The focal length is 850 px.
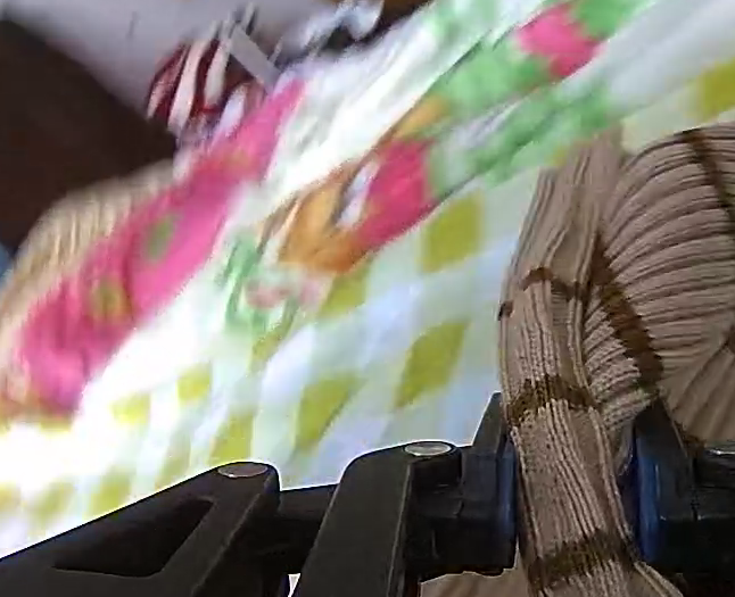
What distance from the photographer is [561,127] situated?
1.784 ft

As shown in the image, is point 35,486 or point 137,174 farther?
point 137,174

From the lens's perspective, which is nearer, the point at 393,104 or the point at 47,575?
the point at 47,575

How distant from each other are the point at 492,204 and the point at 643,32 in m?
0.155

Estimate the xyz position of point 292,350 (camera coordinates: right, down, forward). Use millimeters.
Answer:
(-60, 42, 674)

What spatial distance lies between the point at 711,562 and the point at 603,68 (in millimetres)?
506

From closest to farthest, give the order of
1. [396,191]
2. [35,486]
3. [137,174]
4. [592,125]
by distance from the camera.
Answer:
1. [592,125]
2. [396,191]
3. [35,486]
4. [137,174]

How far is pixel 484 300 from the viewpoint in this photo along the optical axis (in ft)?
1.696

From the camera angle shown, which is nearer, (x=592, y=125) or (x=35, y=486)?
(x=592, y=125)

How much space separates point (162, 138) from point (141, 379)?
97.0 cm

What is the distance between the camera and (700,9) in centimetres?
48.3

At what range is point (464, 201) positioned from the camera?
1.955 feet

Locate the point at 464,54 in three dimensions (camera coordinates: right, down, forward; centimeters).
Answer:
(10.6, -27.7, 93.4)

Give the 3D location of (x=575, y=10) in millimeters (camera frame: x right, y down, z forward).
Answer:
(186, -266, 735)

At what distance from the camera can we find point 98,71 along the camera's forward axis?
1699mm

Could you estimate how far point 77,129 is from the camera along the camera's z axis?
5.259 ft

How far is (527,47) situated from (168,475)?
508 millimetres

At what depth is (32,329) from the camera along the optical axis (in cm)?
112.7

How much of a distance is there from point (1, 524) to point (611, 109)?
0.795m

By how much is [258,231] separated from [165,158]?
953 millimetres

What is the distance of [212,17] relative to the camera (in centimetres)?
216.5

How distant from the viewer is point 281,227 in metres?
0.812

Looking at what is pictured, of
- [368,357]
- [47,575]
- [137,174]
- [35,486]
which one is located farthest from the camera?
[137,174]
